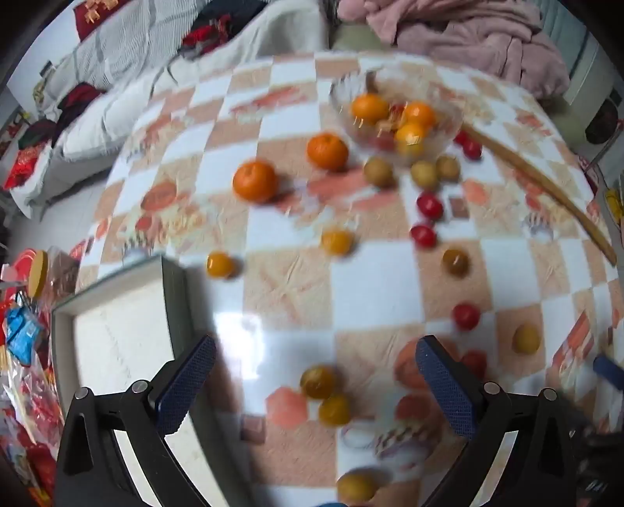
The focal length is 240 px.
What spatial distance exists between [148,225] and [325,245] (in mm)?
187

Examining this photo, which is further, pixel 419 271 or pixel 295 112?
pixel 295 112

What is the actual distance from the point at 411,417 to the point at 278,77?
0.430 metres

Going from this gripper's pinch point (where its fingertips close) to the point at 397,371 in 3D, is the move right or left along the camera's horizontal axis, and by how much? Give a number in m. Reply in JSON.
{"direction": "right", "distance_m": 0.058}

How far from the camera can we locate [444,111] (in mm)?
185

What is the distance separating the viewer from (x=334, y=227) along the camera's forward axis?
0.616 ft

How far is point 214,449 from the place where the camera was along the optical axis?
0.129 metres

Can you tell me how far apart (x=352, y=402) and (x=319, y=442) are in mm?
38

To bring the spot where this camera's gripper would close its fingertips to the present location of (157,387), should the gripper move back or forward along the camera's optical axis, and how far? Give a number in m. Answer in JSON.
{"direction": "back", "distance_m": 0.068}

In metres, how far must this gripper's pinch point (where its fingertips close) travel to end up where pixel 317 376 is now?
0.033

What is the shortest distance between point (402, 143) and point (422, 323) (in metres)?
0.138

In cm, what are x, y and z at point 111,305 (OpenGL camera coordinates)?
(-20.5, -3.9, -17.7)

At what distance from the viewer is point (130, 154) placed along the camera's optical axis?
26.0cm

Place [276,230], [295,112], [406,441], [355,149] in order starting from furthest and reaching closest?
1. [295,112]
2. [355,149]
3. [276,230]
4. [406,441]

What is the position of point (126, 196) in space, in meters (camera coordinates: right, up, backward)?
(-0.237, 0.088, -0.227)

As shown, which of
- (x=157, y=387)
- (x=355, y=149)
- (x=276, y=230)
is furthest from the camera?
(x=355, y=149)

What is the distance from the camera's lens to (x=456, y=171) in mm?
179

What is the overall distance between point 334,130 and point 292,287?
173mm

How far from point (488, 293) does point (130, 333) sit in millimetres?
311

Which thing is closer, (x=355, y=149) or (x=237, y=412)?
(x=237, y=412)

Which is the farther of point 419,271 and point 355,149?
point 355,149

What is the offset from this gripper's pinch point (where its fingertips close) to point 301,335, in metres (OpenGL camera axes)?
(-0.009, -0.013, -0.032)

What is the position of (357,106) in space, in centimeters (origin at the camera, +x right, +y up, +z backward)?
(4.3, 15.9, -19.9)

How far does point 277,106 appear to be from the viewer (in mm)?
250

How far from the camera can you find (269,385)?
152 millimetres

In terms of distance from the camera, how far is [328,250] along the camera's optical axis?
0.171 meters

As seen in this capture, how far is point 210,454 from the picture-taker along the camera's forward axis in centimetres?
12.0
